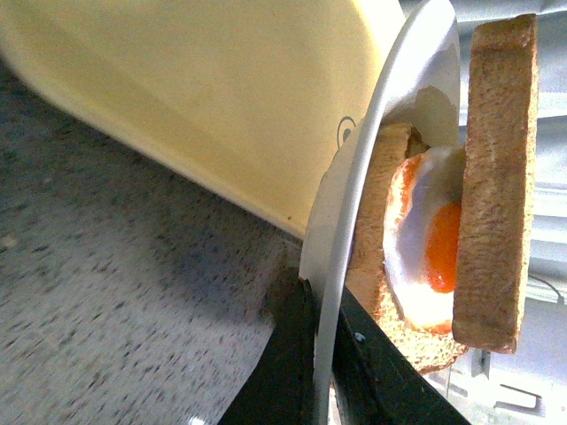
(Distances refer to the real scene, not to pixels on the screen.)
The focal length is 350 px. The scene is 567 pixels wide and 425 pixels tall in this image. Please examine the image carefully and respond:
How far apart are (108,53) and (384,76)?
0.304ft

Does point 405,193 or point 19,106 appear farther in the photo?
point 405,193

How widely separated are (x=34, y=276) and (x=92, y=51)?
0.240 ft

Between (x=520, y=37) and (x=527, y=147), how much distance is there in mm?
37

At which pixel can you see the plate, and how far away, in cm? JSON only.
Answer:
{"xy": [354, 204], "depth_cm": 7.6}

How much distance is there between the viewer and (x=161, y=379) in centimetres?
14.2

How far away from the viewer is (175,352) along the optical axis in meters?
0.147

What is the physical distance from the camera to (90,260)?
117 millimetres

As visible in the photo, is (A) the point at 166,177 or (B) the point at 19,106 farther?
(A) the point at 166,177

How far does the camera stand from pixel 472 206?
11.5 centimetres

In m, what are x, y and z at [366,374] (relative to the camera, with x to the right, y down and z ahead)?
(0.015, 0.028, 0.064)

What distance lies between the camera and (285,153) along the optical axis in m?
0.203

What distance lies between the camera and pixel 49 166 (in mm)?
106

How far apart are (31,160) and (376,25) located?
0.286 m

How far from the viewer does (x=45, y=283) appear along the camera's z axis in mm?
106

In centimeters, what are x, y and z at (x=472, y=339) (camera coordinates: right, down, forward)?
(5.9, 3.8, 11.0)

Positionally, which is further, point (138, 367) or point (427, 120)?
point (427, 120)

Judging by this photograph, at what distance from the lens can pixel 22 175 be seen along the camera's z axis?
0.331 feet
